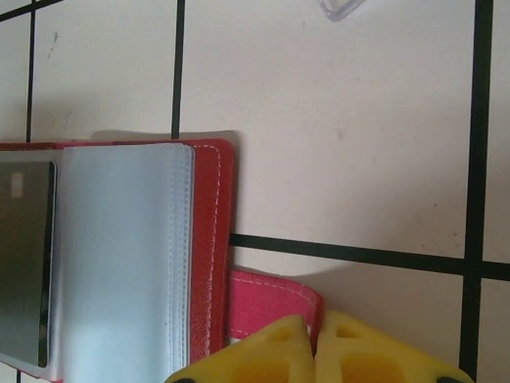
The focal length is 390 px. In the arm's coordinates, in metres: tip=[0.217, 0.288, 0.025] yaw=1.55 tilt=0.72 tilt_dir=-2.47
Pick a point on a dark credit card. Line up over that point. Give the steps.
Dark credit card: pixel (23, 186)
Where the gripper would land: (340, 324)
Error right in the picture ≈ -0.134 m
Error up in the picture ≈ 0.045 m
Picture right, in the arm's axes = (cos(yaw), sin(yaw)) = (cos(1.55), sin(1.55)) = (0.021, 1.000)
Picture up, in the arm's axes = (-sin(yaw), cos(yaw)) = (-1.000, 0.021)
Move = error right × picture right + error up × picture up = -0.134 × (0.021, 1.000) + 0.045 × (-1.000, 0.021) = (-0.048, -0.133) m
New position = tip + move = (0.217, 0.288) + (-0.048, -0.133) = (0.169, 0.155) m
Distance to move = √((-0.048)² + (-0.133)²) = 0.141 m
Lined up already (within 0.02 m)? 0.141 ≥ 0.02, so no
